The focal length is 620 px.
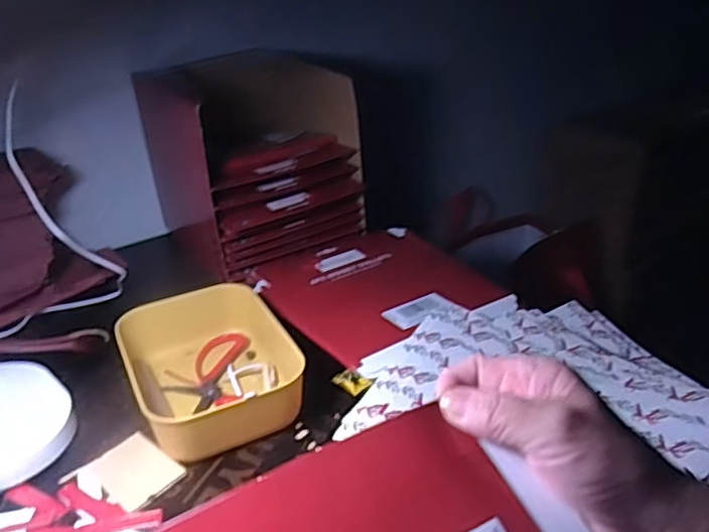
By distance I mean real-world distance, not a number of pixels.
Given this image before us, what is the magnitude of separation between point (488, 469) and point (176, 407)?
0.36 m

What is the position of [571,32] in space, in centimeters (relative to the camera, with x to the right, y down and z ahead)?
(39.5, -42.5, 113.5)

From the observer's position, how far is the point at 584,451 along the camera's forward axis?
0.28 m

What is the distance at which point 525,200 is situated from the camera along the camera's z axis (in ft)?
4.40

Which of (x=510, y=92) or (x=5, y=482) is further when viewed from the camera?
(x=510, y=92)

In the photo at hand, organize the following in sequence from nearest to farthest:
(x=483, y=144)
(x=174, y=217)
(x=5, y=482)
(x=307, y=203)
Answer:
(x=5, y=482), (x=307, y=203), (x=174, y=217), (x=483, y=144)

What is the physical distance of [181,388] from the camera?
1.965 ft

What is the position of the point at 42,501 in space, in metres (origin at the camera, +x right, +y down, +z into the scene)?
(-0.246, 0.185, 0.491)

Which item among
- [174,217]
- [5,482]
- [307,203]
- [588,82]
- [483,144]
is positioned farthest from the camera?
[483,144]

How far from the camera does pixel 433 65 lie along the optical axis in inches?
47.49

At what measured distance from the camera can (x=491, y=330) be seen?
568 mm

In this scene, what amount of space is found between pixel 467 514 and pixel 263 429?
0.917 feet

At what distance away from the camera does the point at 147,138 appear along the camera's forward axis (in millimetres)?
882

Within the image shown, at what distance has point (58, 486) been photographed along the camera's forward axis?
504mm

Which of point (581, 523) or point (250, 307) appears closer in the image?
point (581, 523)

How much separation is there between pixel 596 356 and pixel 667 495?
28.5cm

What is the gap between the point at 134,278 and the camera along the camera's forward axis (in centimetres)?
93.3

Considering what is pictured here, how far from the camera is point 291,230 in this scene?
78.2 cm

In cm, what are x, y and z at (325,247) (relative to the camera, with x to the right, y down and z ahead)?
(-3.7, -2.4, 80.2)

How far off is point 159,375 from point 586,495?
45.3 cm

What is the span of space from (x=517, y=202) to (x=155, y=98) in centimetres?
80.6

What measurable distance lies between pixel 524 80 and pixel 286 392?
3.061ft
